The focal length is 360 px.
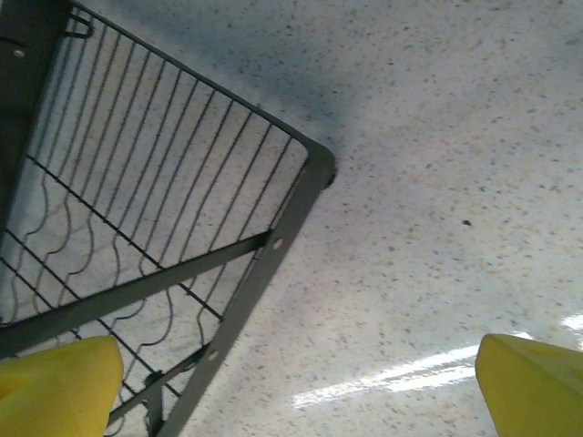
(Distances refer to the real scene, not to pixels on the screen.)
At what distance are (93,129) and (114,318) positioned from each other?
18.9 centimetres

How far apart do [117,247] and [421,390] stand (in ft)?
0.97

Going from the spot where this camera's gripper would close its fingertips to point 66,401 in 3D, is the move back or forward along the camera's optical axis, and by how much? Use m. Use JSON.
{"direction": "back", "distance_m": 0.020}

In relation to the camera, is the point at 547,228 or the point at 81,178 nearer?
the point at 547,228

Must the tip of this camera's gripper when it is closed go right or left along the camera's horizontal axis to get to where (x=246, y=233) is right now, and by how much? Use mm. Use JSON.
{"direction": "left", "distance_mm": 39}

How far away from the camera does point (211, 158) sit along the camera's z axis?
293 mm

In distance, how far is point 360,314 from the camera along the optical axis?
0.843 ft

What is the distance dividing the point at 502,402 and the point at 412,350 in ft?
0.56

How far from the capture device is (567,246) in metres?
0.20

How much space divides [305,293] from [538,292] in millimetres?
151

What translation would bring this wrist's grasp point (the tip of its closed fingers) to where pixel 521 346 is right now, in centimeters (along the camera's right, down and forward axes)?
(5.1, -0.6, -1.2)

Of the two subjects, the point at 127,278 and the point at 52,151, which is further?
the point at 52,151

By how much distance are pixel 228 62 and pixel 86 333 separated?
12.48 inches

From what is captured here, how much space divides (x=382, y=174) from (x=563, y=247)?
0.11 metres

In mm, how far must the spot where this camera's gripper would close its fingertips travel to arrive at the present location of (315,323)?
184

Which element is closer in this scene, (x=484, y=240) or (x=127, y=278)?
(x=484, y=240)

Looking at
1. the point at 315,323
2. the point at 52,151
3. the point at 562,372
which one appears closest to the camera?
the point at 562,372

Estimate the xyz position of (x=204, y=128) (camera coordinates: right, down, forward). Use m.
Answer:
(-0.073, -0.077, 0.293)

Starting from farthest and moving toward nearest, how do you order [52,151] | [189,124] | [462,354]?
[52,151]
[189,124]
[462,354]

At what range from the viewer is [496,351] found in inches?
3.33

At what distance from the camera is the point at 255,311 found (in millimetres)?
291

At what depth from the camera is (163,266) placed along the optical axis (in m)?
0.33

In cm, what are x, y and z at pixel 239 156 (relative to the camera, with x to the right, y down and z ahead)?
(-4.2, -5.2, 28.3)

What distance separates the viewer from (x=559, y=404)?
0.215ft

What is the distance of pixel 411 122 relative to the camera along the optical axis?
230mm

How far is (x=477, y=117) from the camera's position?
21.5 cm

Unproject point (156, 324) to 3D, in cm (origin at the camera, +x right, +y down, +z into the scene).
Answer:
(-13.0, 9.7, 33.7)
